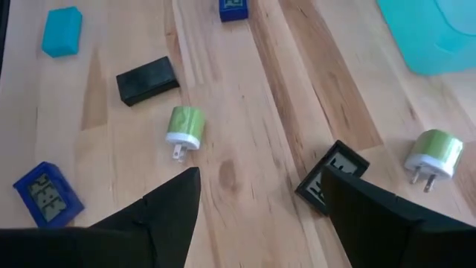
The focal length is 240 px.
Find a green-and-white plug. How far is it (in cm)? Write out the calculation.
Location: (184, 128)
Opposite edges: (179, 159), (190, 106)
Span in the image = sqrt((190 - 179)^2 + (159 - 106)^2) = 54 px
True span ≈ 5.2 cm
Depth = focal length * true span / span in the image = 240 * 5.2 / 54 = 23.1 cm
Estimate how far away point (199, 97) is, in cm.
26.6
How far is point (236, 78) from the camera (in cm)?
27.0
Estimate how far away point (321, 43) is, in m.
0.277
